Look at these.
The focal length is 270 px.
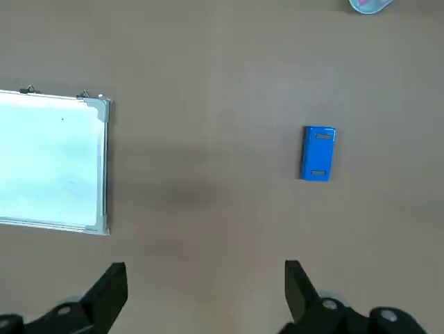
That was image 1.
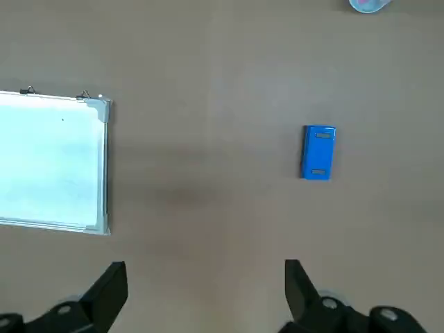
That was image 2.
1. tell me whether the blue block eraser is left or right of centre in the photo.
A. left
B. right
B
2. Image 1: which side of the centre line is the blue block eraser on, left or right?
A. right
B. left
A
